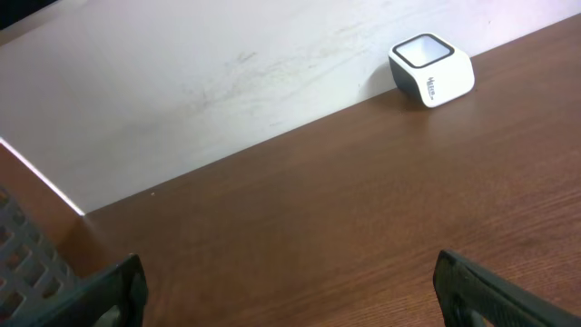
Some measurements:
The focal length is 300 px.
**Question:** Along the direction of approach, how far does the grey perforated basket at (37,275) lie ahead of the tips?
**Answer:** 14.9 centimetres.

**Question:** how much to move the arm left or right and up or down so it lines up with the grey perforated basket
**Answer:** Left: 26.2 centimetres, down: 16.4 centimetres.

